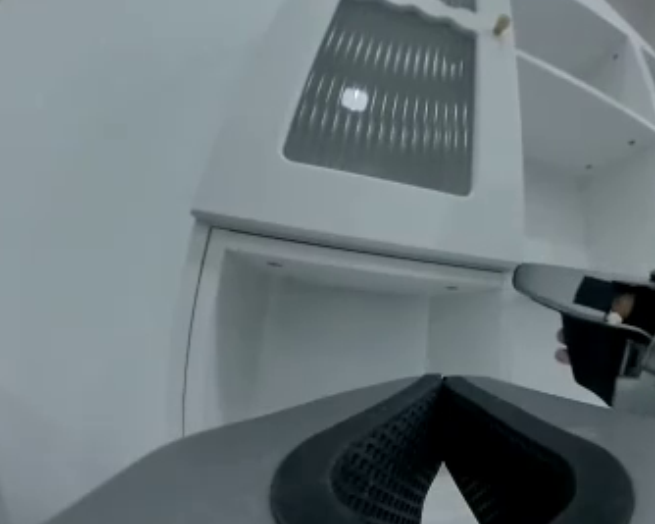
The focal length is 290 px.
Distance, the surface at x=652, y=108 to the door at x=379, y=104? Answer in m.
0.592 m
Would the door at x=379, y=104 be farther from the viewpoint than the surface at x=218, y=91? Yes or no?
no
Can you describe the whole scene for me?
A white cabinet stands against a pale wall, with open shelves and a door that has a ridged, see-through panel. Dark gripper fingers with a grid-like texture reach in from the bottom edge. On the right, a grey and black device is partly in view, with what looks like part of a hand behind it.
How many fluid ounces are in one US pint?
There are 16 US fluid ounces in one US pint.
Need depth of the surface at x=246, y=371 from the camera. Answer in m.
0.382 m
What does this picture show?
It shows a gripper's view looking up at a white cabinet with a ridged panel in its door and some empty shelves.
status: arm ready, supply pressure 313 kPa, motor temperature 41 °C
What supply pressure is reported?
The reported supply pressure is 313 kPa.
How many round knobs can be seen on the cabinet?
Just one
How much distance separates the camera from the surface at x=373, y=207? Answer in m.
0.243 m
